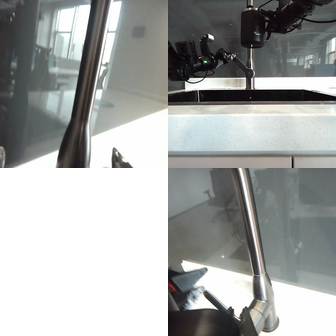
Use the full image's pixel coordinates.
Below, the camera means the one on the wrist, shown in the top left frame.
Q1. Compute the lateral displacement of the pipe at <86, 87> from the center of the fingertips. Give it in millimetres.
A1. Right: 23 millimetres.

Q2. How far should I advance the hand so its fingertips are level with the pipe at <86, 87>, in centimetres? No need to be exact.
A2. 10 centimetres.

